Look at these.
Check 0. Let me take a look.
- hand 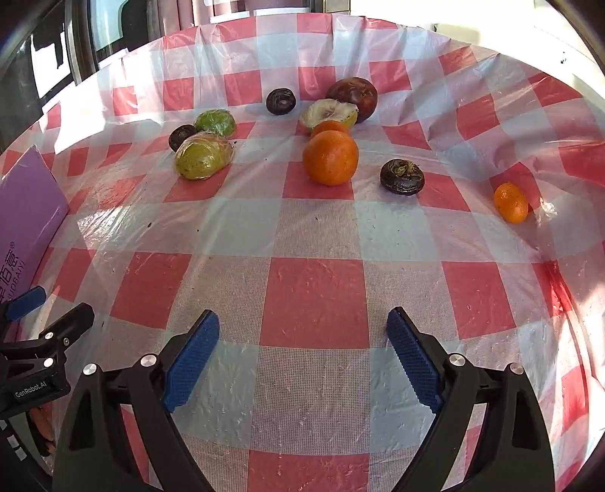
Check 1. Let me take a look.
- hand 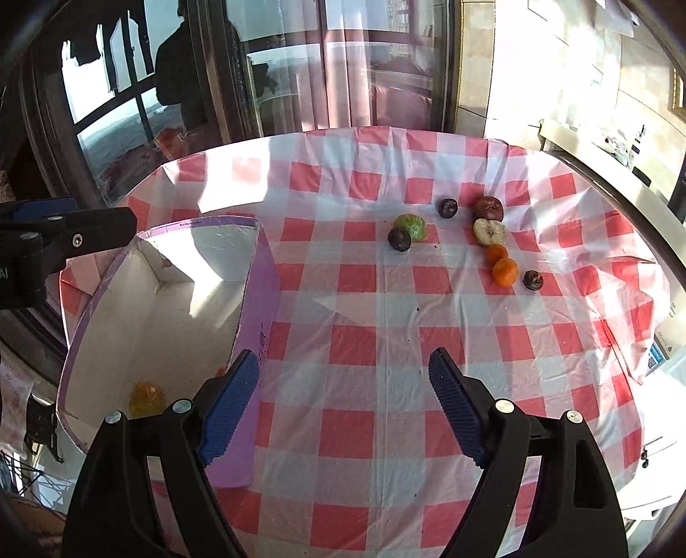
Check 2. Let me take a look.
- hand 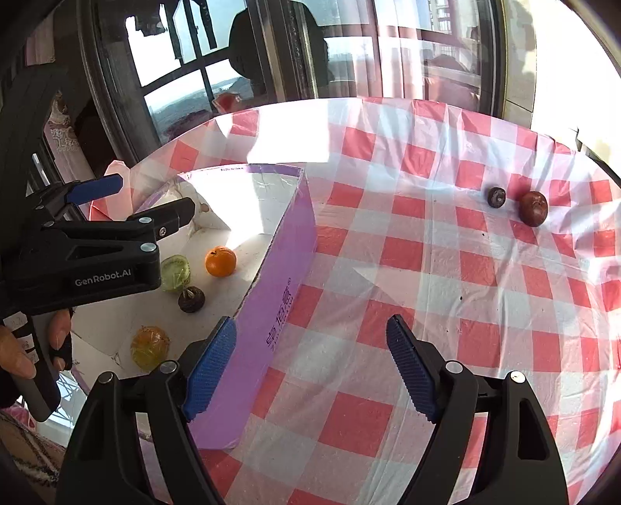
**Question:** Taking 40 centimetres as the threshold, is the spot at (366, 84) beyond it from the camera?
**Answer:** yes

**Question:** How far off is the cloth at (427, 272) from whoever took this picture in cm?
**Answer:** 28.3 centimetres

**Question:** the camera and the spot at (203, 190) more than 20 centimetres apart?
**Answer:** yes

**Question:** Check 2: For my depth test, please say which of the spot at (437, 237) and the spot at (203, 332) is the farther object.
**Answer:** the spot at (437, 237)

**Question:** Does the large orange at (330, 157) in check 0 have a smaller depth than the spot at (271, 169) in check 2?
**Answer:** yes

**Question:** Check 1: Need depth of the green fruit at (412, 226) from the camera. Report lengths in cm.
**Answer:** 43.2 centimetres

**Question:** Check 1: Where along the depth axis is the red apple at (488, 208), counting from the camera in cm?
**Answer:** 42.6 centimetres

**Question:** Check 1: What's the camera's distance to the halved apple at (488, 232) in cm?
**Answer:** 41.6 centimetres

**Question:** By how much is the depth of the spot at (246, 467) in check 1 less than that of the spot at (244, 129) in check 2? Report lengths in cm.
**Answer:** 19.6 centimetres

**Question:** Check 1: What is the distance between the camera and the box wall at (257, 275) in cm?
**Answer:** 27.9 centimetres

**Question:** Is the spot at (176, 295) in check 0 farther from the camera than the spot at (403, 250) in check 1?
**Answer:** no

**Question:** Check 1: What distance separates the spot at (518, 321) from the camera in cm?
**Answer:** 32.8 centimetres

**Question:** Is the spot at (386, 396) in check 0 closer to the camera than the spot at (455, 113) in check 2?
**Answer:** yes

